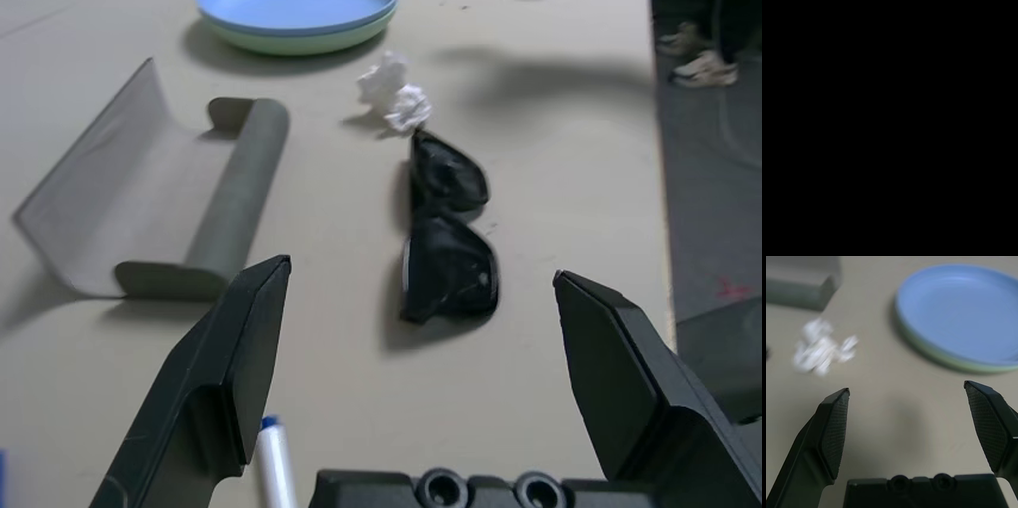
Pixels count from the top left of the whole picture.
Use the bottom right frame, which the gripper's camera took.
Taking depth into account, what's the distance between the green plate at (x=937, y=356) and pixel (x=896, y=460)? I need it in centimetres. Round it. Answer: 12
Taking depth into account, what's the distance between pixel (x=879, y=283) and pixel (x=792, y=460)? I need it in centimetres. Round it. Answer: 32
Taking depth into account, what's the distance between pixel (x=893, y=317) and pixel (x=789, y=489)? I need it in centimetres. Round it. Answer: 25
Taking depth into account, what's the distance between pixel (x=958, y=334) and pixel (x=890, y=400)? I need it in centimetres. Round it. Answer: 13
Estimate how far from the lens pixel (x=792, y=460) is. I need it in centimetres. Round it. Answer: 7
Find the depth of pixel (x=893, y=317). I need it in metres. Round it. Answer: 0.29
